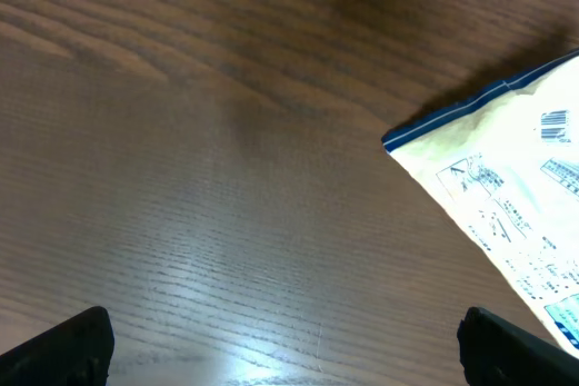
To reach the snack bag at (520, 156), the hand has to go right.
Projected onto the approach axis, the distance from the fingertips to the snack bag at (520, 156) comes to 6 in.
